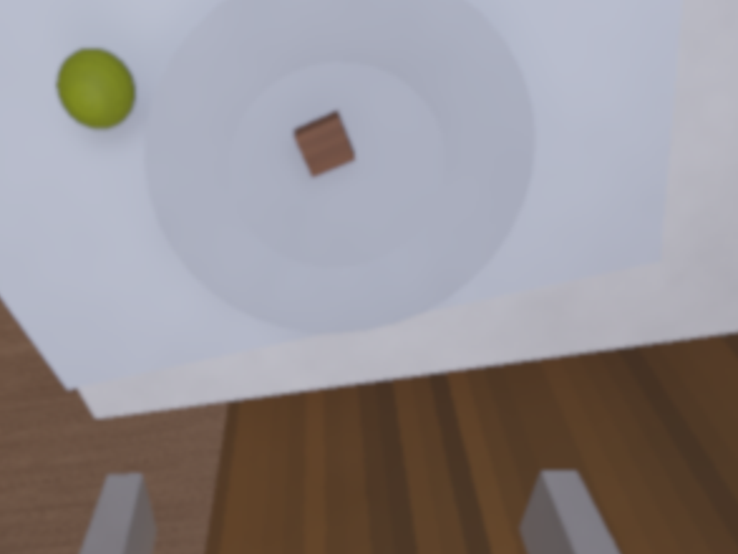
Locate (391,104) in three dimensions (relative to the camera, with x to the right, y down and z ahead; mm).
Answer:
(11, -99, 372)

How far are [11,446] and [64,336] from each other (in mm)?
1583

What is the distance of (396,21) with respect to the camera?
1.120 feet

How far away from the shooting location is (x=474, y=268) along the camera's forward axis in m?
0.427

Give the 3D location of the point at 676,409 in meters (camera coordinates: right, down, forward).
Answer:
(0.401, 0.180, 0.853)

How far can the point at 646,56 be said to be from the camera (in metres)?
0.376

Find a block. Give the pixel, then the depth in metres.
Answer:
(323,144), 0.366 metres

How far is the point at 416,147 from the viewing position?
38.8 centimetres

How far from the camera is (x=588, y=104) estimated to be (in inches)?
15.26

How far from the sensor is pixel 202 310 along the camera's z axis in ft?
1.462

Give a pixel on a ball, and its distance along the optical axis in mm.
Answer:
(96, 89), 314 mm

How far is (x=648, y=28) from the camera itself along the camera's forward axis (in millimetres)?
368

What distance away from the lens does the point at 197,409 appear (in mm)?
1654
